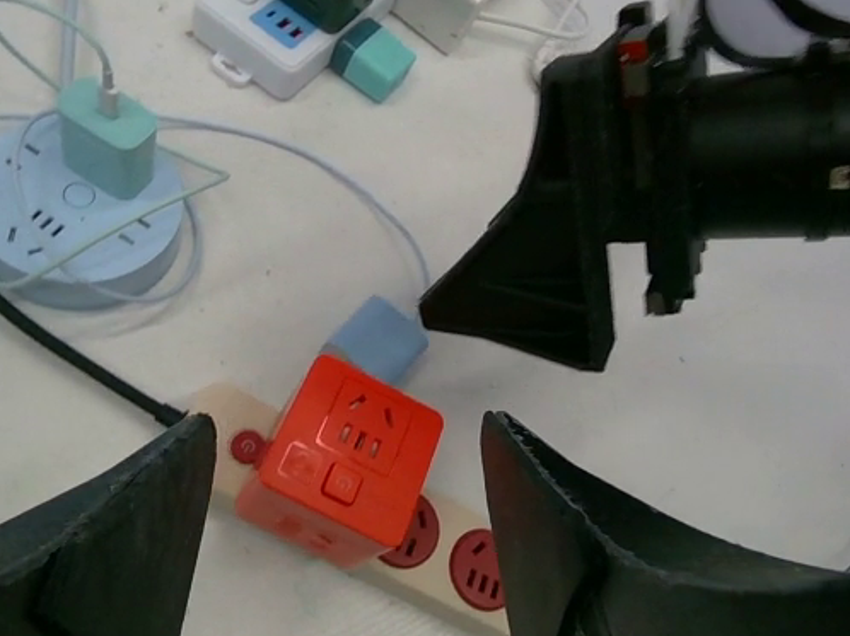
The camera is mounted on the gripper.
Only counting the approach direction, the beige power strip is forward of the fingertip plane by 88 millimeters.
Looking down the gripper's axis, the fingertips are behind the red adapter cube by 33 millimeters.
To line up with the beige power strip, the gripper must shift left.
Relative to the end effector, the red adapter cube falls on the left.
